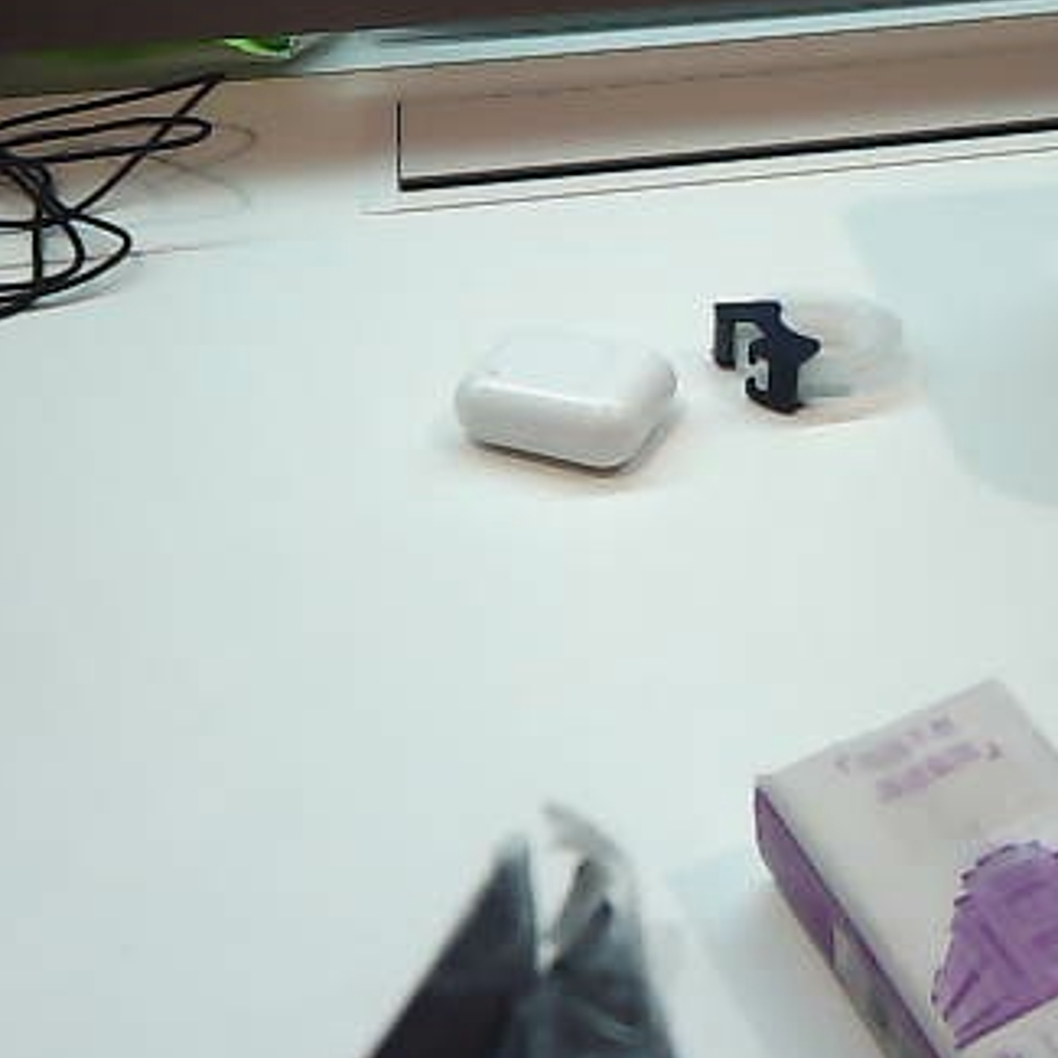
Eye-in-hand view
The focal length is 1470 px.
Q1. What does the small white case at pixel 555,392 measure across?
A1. 0.035 m or so.

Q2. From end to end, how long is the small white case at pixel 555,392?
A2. 0.054 m end to end.

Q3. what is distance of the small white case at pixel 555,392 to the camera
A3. 0.394 m or so.

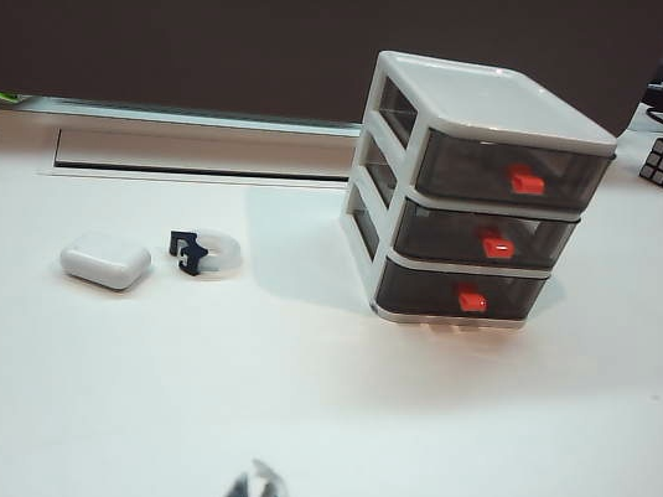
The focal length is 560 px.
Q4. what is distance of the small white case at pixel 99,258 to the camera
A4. 0.393 m or so.

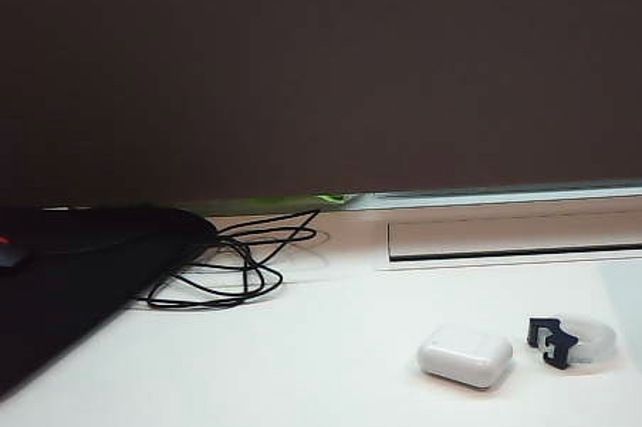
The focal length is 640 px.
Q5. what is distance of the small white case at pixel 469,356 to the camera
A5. 0.395 m or so.

